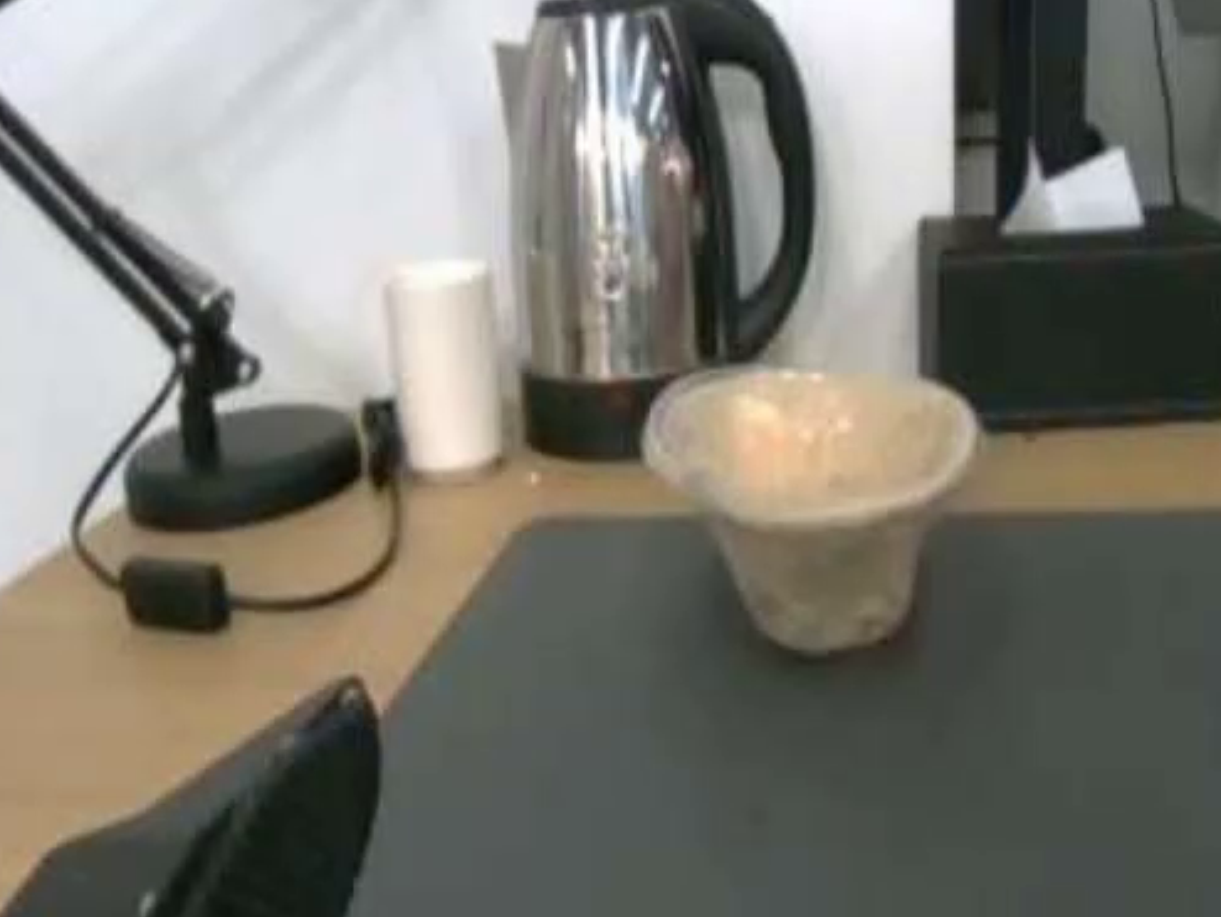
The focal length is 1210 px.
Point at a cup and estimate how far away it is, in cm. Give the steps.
Position in the image: (436, 300)
Edges: (394, 373), (497, 362)
Size in the image = √((497 - 394)² + (373 - 362)²) = 104 px
Real size ≈ 6.3 cm
Depth = focal length × real size / size in the image = 1210 × 6.3 / 104 = 73.3 cm
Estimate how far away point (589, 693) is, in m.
0.491
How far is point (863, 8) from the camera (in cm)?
83.6
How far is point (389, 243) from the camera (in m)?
0.915
